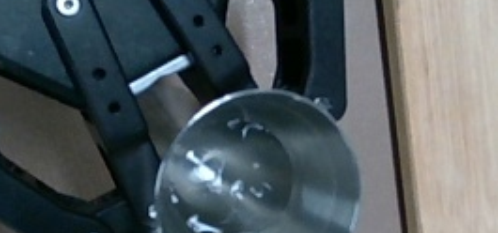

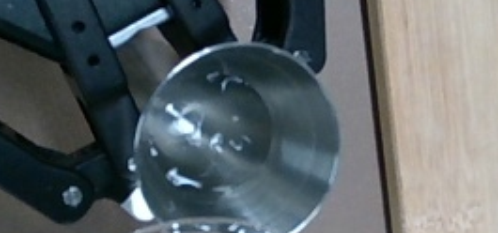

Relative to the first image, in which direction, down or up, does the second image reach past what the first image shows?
Down.
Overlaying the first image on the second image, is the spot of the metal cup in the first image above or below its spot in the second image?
Below.
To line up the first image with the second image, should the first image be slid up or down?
Up.
